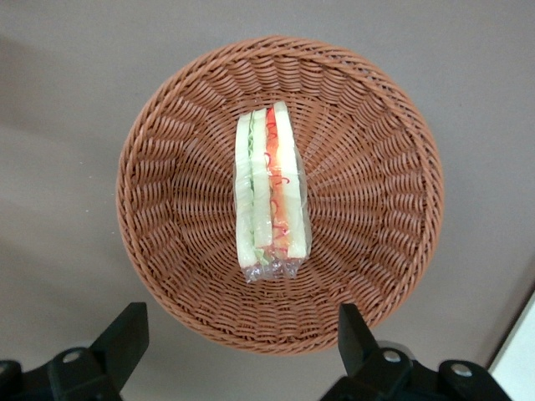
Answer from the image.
**Question:** Would tapping the basket @ (180,151) from the right move it closer to the middle of the image?
**Answer:** no

**Question:** Which way, right or left, should the robot turn its wrist to bring the basket @ (180,151) to the middle of the picture?
**Answer:** left

